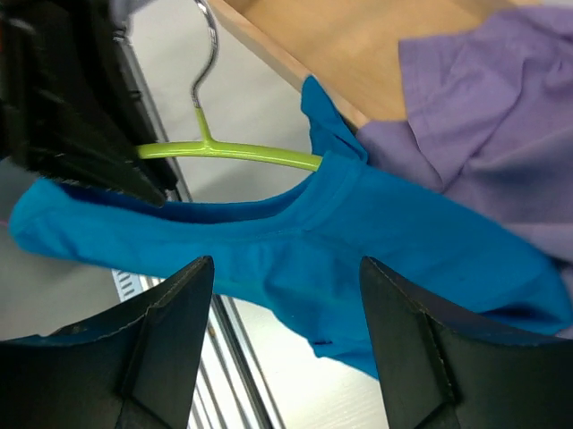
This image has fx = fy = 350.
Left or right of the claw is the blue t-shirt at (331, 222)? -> Right.
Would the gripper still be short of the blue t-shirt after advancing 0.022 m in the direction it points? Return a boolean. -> True
